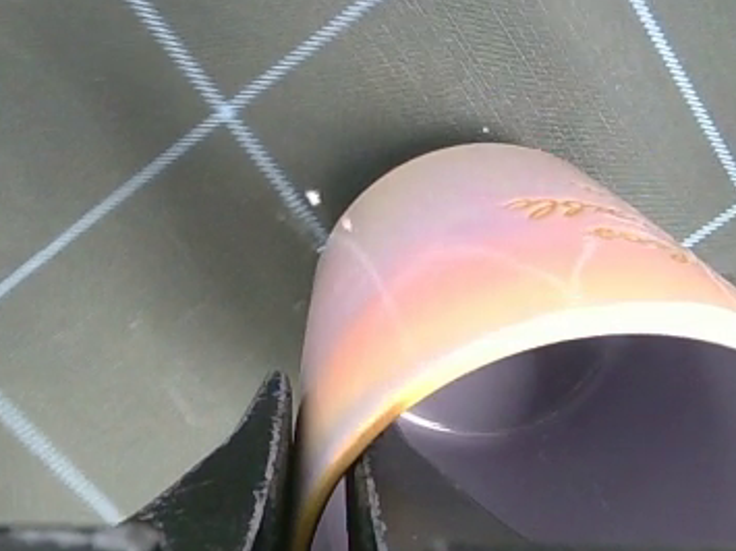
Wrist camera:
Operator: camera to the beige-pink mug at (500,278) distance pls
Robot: approximately 0.110 metres
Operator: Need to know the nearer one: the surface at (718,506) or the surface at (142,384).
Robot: the surface at (718,506)
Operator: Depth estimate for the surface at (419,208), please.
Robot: approximately 0.163 metres
